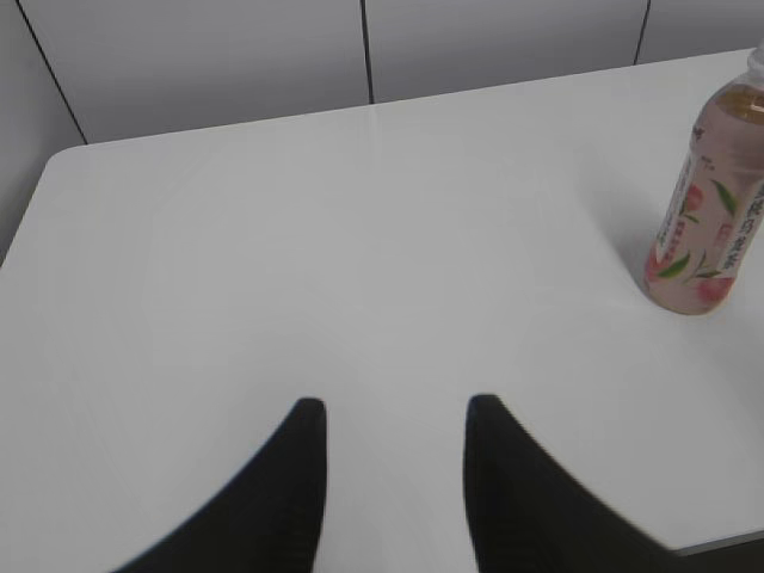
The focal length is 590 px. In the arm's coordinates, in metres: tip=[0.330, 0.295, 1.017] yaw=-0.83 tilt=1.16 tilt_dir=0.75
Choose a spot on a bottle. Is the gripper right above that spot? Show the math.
Bottle: at (714, 214)
Spot straight below the gripper: below the picture
Offset right in the picture ≈ 0.217 m
Offset up in the picture ≈ 0.251 m
Picture right, in the arm's axes = (cos(yaw), sin(yaw)) = (cos(-0.83), sin(-0.83)) = (0.675, -0.738)
Picture up, in the arm's axes = (-sin(yaw), cos(yaw)) = (0.738, 0.675)
Move = offset right × picture right + offset up × picture up = 0.217 × (0.675, -0.738) + 0.251 × (0.738, 0.675) = (0.332, 0.009) m
New position = tip + move = (0.330, 0.295) + (0.332, 0.009) = (0.662, 0.304) m
Distance to move = √(0.332² + 0.009²) = 0.332 m
Lined up (within 0.02 m)? 0.332 ≥ 0.02, so no
